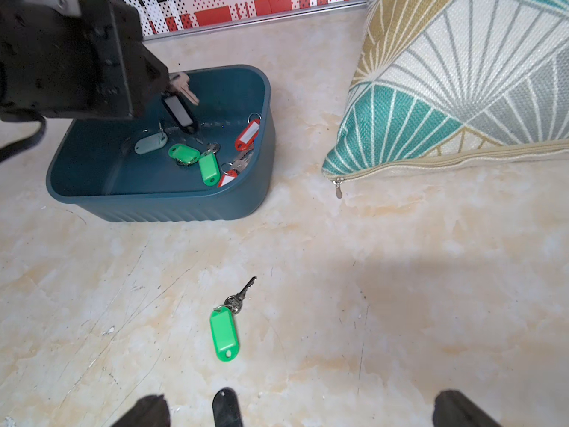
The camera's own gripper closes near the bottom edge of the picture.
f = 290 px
Sideways distance, fingertips to the black-tagged key at (178, 111)? Give it in millimetres. Just the number. Count left as positive.

+137

How far does the green-tagged key at (224, 333) sit to either side of the jaws? Give it in millimetres. Just the number. Positive means left.

+71

How far is the green-tagged key at (224, 333) from me, looking through this camera? Give it in millimetres. Just the number.

271

